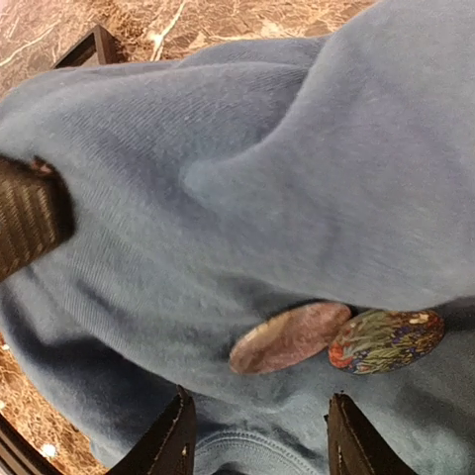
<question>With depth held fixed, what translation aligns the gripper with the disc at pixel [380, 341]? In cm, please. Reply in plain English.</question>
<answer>The offset is 4.3cm right and 0.2cm up.</answer>
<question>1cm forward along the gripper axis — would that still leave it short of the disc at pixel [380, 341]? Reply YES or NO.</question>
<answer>YES</answer>
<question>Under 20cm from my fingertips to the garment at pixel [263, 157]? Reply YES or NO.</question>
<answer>YES</answer>
